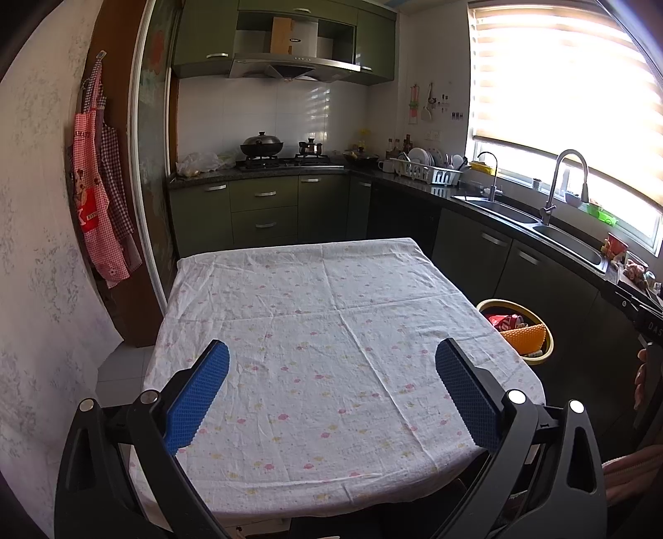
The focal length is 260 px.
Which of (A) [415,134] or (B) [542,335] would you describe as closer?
(B) [542,335]

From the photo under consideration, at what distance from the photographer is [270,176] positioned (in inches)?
61.28

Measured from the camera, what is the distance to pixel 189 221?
1.450 meters

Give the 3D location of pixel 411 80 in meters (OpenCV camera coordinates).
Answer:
(0.679, -1.595, 1.579)

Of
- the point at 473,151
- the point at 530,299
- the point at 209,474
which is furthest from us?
the point at 473,151

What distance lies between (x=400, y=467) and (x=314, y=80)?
2.447 meters

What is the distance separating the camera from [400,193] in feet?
4.394

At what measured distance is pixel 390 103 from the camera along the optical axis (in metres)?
1.796

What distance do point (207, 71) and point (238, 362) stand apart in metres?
2.053

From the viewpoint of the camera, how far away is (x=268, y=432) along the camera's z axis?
242mm

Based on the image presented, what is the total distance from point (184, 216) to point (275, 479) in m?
1.612

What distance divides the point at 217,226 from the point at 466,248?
4.775 ft

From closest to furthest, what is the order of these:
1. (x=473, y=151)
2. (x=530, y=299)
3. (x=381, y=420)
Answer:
(x=381, y=420) < (x=530, y=299) < (x=473, y=151)

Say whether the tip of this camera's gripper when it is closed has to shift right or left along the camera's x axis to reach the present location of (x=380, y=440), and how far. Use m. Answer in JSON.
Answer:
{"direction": "right", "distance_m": 0.058}

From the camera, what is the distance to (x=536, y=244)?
0.680 metres

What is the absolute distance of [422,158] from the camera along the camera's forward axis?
1545 mm

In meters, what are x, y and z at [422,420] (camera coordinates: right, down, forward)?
(0.115, 0.180, 0.259)

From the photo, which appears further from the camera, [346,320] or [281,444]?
[346,320]

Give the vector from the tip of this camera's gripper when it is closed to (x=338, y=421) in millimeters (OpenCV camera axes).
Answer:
(11, 137, 132)

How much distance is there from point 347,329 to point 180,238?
1503 mm

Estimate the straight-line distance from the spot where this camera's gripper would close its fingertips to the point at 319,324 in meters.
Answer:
0.288

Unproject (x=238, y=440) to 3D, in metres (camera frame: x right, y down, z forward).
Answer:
(-0.101, 0.186, 0.226)

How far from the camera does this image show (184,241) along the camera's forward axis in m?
1.494

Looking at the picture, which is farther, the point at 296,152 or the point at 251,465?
the point at 296,152

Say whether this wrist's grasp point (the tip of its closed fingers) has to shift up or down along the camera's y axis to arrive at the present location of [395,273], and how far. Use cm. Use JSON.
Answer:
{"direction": "up", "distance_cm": 3.5}

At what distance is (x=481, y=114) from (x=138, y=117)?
1.976 metres

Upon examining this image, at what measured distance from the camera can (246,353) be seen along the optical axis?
0.346m
